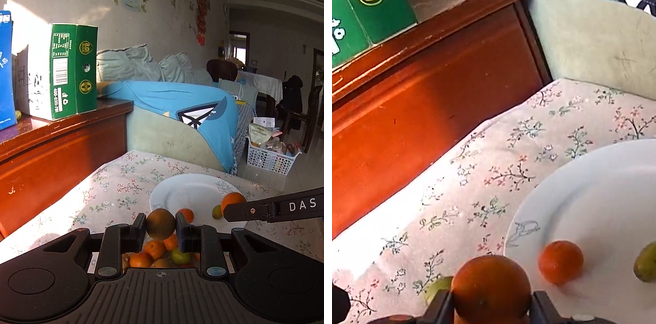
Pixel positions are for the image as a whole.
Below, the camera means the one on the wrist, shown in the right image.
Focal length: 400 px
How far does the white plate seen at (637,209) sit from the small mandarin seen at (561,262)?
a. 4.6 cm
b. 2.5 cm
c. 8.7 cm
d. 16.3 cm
c.
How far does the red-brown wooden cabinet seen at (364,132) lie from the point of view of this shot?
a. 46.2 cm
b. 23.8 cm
a.
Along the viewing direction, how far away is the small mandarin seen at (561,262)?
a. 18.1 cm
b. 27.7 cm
b.
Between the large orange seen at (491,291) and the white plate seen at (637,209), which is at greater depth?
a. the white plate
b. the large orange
a.
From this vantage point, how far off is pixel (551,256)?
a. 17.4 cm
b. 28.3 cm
b.
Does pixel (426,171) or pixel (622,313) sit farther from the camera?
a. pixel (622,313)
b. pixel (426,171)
b.
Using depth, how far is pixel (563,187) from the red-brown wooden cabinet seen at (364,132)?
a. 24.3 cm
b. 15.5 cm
a.
